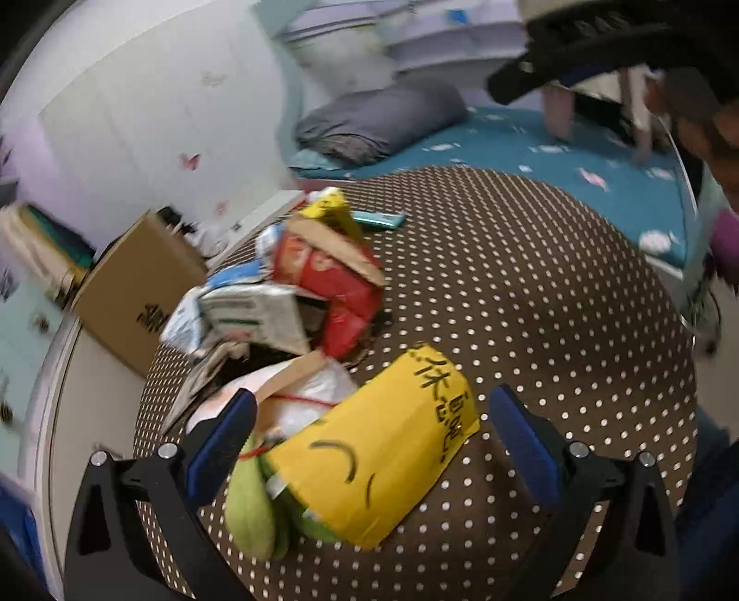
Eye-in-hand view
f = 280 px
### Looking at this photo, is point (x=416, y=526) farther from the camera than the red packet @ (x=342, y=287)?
nope

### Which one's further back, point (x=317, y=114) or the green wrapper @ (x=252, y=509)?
point (x=317, y=114)

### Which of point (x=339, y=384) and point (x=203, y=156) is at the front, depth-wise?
point (x=339, y=384)

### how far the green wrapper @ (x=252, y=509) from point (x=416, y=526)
9.1 centimetres

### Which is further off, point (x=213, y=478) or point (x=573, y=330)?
point (x=573, y=330)

